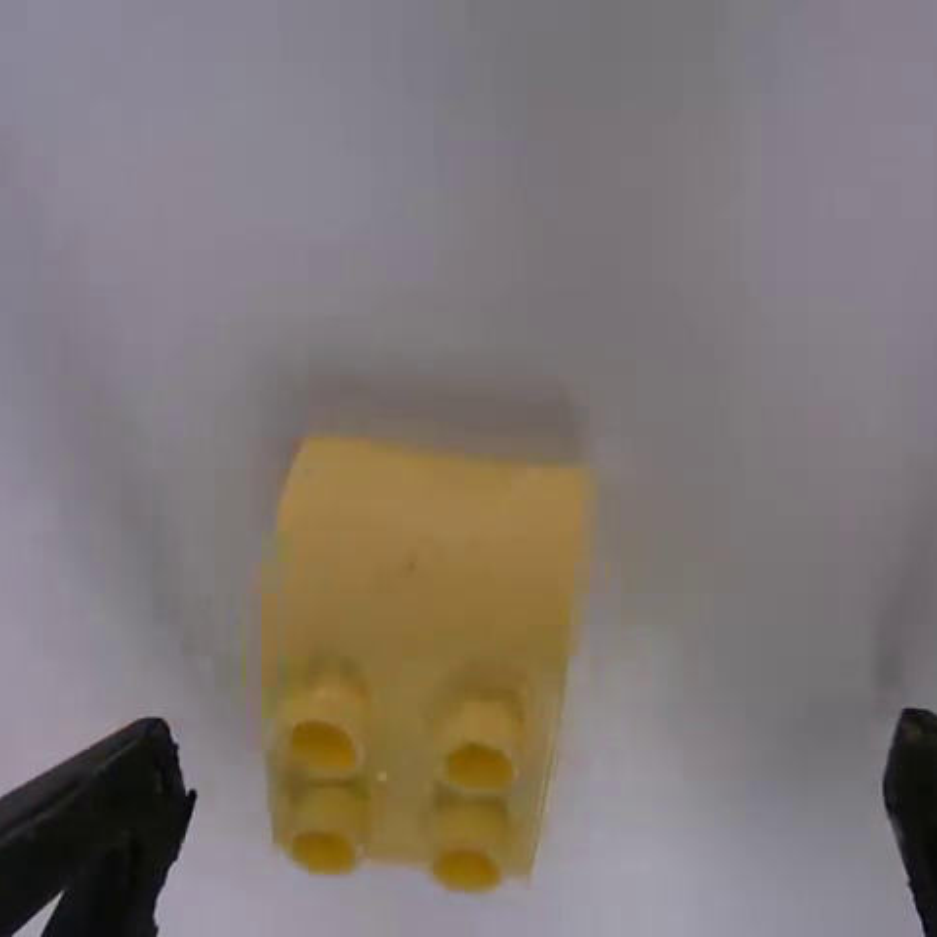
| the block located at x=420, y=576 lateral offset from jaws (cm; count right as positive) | -1.2 |
